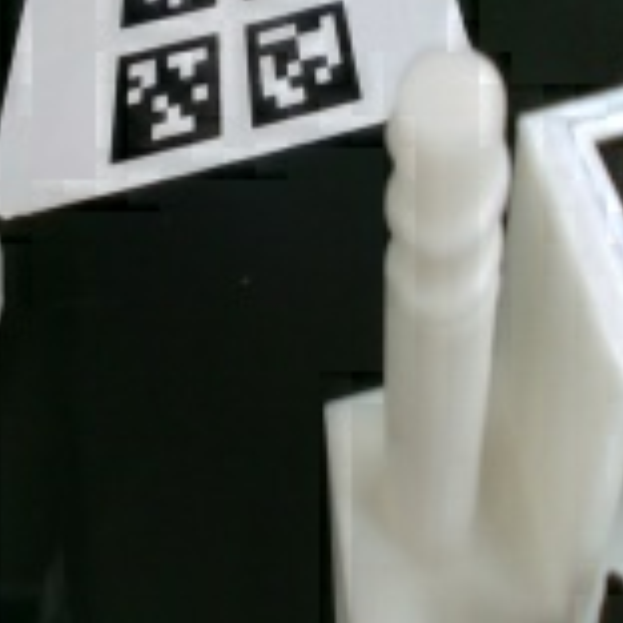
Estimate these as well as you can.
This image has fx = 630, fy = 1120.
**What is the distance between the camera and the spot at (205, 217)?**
0.243 meters

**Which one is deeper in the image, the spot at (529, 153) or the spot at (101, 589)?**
the spot at (101, 589)

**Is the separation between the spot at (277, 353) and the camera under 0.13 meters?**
nope

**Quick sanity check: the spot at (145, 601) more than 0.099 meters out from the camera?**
yep

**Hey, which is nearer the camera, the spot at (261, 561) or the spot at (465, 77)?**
the spot at (465, 77)

